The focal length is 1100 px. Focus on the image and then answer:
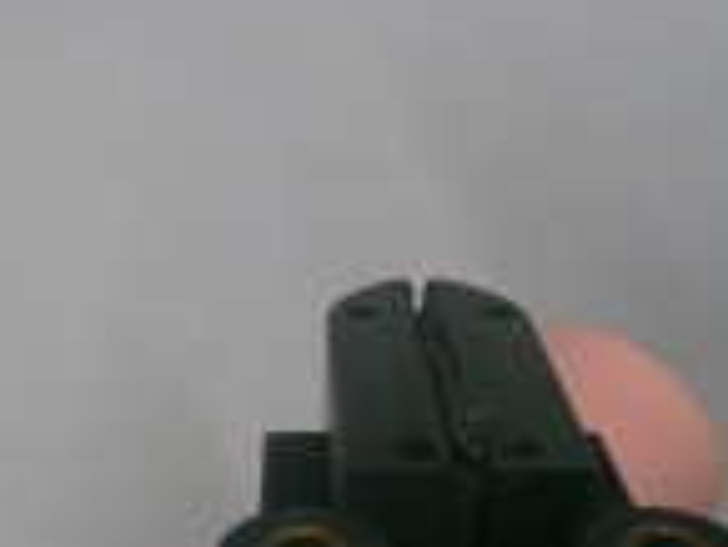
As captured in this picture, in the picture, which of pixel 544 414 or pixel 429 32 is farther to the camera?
pixel 429 32

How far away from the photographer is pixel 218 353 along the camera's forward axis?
0.150m

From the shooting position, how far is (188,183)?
166mm

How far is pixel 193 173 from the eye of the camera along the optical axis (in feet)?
0.550

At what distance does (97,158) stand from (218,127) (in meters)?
0.020

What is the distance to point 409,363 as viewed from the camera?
0.088 meters

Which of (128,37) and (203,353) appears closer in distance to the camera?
(203,353)

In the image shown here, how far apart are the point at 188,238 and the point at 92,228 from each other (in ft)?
0.046

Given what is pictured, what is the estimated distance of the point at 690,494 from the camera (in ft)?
0.335

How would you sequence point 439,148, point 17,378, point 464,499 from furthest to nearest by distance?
1. point 439,148
2. point 17,378
3. point 464,499

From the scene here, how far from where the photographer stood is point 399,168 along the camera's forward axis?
17.4 centimetres

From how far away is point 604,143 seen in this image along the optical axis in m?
0.184

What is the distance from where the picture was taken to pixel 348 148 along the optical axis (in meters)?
0.175

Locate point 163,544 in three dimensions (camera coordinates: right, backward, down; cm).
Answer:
(-2.5, -13.3, 3.4)

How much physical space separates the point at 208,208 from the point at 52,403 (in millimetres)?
39

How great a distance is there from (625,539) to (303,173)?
4.31 inches

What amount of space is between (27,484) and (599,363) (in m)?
0.073

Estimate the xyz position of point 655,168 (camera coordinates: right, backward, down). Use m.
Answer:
(0.048, -0.182, -0.017)

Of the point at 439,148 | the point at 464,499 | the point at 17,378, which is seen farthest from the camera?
the point at 439,148

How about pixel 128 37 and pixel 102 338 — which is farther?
pixel 128 37

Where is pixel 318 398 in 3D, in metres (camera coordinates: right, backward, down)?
(-0.006, -0.148, 0.017)

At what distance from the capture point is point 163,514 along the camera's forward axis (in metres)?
0.136

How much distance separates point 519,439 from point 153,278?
89 mm
